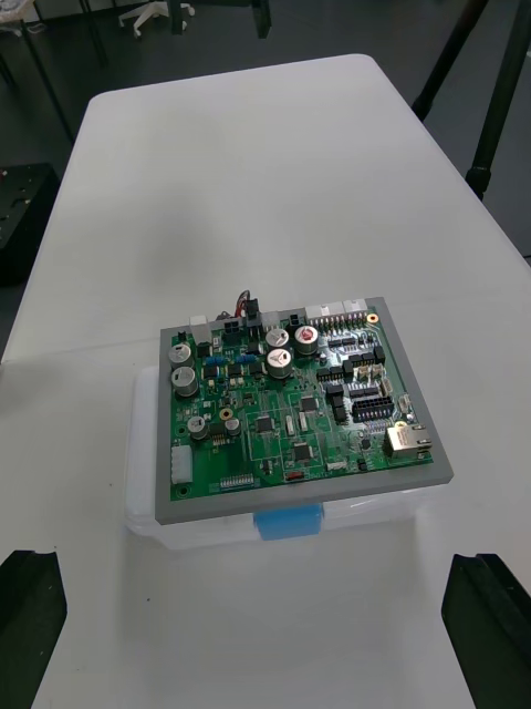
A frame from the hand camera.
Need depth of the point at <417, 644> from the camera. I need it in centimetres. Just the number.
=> 33.7
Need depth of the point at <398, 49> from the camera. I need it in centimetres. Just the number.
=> 288.5
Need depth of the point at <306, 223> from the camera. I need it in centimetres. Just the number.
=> 68.2
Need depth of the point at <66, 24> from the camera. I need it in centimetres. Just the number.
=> 397.1
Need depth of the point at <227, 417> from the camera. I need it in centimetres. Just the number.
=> 31.7
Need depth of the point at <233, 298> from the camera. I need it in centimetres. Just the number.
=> 59.2
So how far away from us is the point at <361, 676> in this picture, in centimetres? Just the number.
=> 32.9
